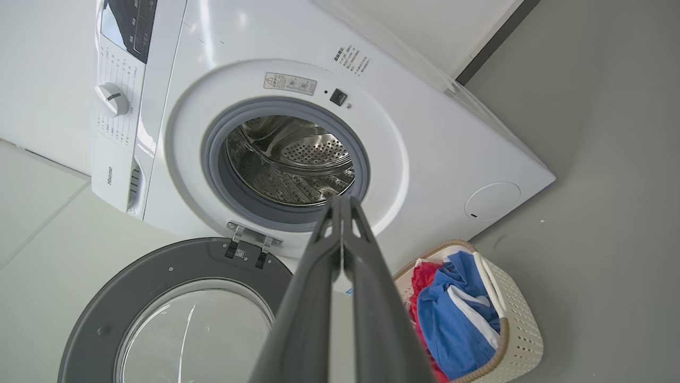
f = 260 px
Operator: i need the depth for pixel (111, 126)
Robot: 48.2 cm
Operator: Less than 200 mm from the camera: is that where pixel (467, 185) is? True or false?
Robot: false
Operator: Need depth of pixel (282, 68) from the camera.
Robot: 40.5 cm
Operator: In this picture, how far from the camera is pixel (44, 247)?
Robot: 101.0 cm
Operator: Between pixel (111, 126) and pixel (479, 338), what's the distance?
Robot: 76.5 cm
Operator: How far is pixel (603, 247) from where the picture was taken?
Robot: 42.5 cm
